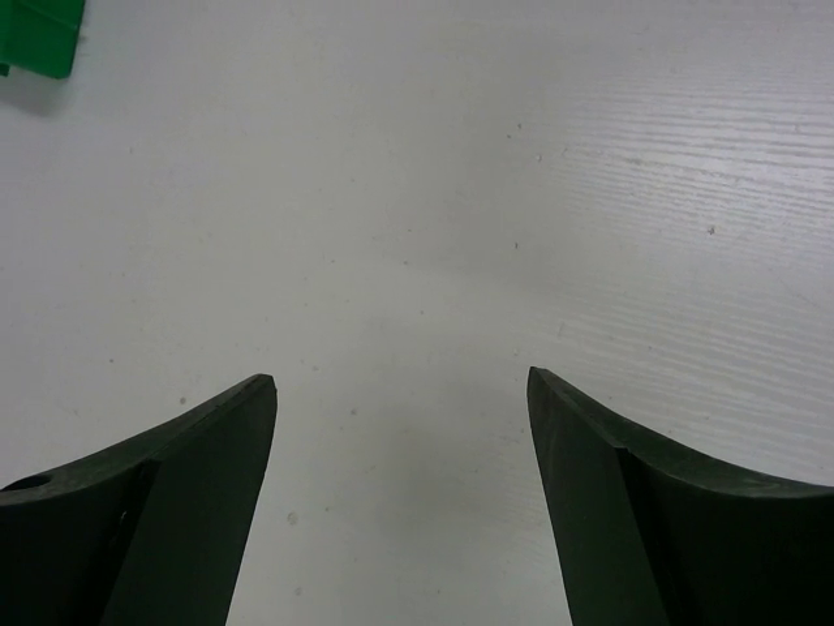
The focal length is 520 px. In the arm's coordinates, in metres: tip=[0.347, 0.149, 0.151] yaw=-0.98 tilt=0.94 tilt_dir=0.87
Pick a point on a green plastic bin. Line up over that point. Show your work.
Green plastic bin: pixel (39, 29)
Where the gripper would land: (498, 356)
Gap right in the picture ≈ -0.288 m
Gap up in the picture ≈ 0.212 m
Picture right, in the arm's axes = (cos(yaw), sin(yaw)) = (cos(-0.98), sin(-0.98)) = (0.557, -0.830)
Picture up, in the arm's axes = (-sin(yaw), cos(yaw)) = (0.830, 0.557)
Move = gap right × picture right + gap up × picture up = -0.288 × (0.557, -0.830) + 0.212 × (0.830, 0.557) = (0.016, 0.357) m
New position = tip + move = (0.347, 0.149) + (0.016, 0.357) = (0.363, 0.506) m
Length of the move = √(0.016² + 0.357²) = 0.357 m
Lined up before the move (within 0.02 m)? 0.357 ≥ 0.02, so no
